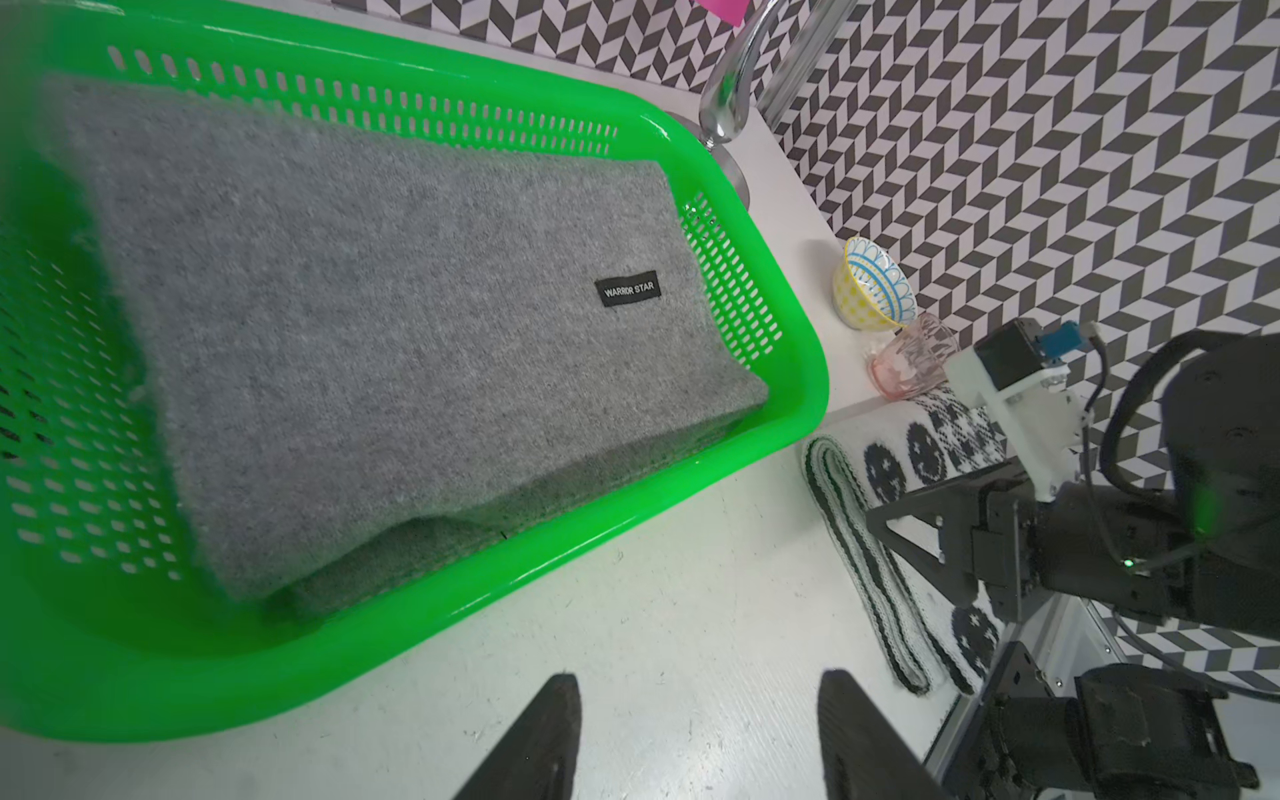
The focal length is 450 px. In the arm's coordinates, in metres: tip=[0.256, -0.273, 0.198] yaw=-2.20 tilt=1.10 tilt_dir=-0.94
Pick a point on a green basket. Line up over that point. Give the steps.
Green basket: pixel (131, 657)
Spot straight below the gripper: (480, 688)
Offset right in the image ≈ -0.107 m
Offset up in the image ≈ 0.004 m
Image right, in the arm's axes = (cos(yaw), sin(yaw)) = (cos(-2.20), sin(-2.20)) = (-0.589, -0.808)
Image up, in the arm's axes = (-sin(yaw), cos(yaw)) = (0.808, -0.589)
Move = offset right · image right + offset up · image up = -0.107 · (-0.589, -0.808) + 0.004 · (0.808, -0.589) = (0.066, 0.084) m
New position = tip + move = (0.256, -0.273) + (0.066, 0.084) = (0.322, -0.189) m
Length of the move = √(0.066² + 0.084²) = 0.107 m
Lined up already (within 0.02 m)? 0.107 ≥ 0.02, so no
